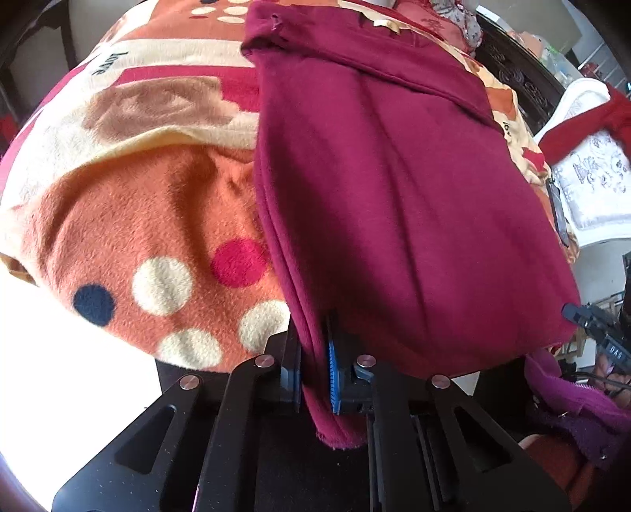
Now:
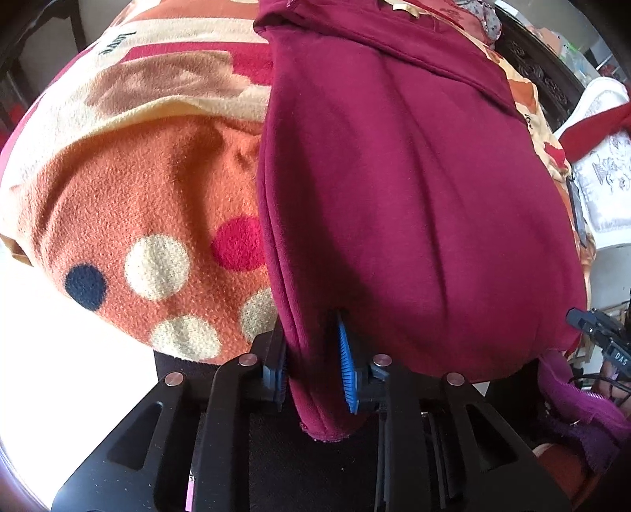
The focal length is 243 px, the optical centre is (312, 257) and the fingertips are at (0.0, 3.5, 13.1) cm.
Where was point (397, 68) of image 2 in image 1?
[376, 87]
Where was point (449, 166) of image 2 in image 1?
[424, 181]
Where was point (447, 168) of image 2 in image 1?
[420, 184]
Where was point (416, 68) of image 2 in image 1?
[394, 86]
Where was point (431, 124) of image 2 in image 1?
[408, 141]
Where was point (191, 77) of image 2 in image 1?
[183, 103]
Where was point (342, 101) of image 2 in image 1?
[323, 123]
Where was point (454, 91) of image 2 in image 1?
[431, 106]
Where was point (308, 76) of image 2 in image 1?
[291, 100]
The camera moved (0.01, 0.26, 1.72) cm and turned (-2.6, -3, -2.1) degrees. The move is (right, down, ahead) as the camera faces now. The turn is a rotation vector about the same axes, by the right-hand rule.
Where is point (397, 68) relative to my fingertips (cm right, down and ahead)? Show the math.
Same point in image 1: (376, 87)
Lens distortion: too large to triangulate
Depth by eye ≈ 17.8 cm
Right of the camera ≈ 8.6 cm
Down from the camera ≈ -19.0 cm
Offset = (right, down, depth) - fingertips = (8.6, -19.0, 17.8) - (0.0, 3.5, 13.1) = (8.6, -22.5, 4.7) cm
Is that point where the fingertips would close? no
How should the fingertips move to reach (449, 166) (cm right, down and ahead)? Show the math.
Same point in image 1: (424, 181)
Lens distortion: too large to triangulate
Depth by eye ≈ 14.7 cm
Right of the camera ≈ 9.9 cm
Down from the camera ≈ -6.6 cm
Offset = (right, down, depth) - fingertips = (9.9, -6.6, 14.7) - (0.0, 3.5, 13.1) = (9.9, -10.1, 1.6) cm
Is that point where the fingertips would close? no
